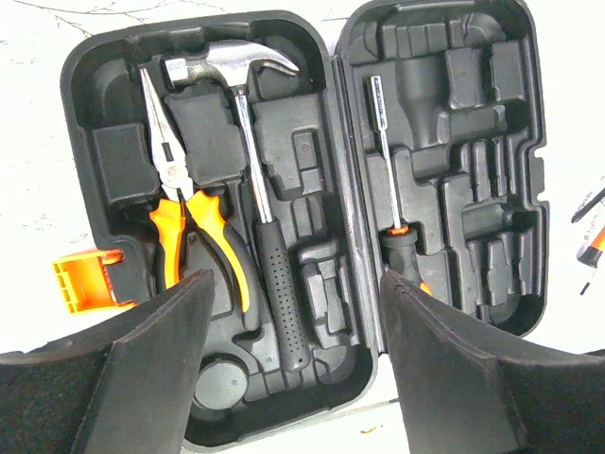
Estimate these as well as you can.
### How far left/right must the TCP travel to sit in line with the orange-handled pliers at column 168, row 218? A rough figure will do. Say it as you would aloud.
left by seven centimetres

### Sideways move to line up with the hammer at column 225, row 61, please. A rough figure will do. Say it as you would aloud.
left by four centimetres

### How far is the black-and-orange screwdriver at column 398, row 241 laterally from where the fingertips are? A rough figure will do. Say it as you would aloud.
right by seven centimetres

